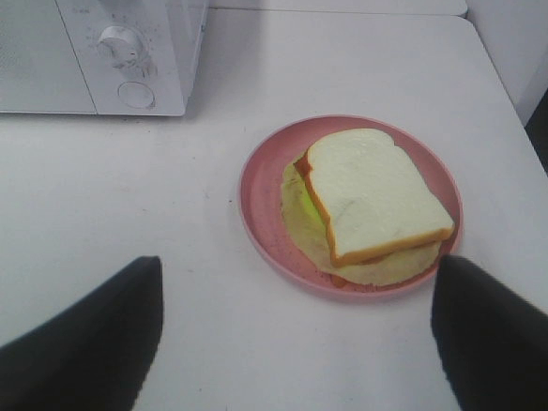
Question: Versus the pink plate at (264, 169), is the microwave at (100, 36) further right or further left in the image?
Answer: Left

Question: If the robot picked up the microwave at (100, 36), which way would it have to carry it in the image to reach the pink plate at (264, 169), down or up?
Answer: Down

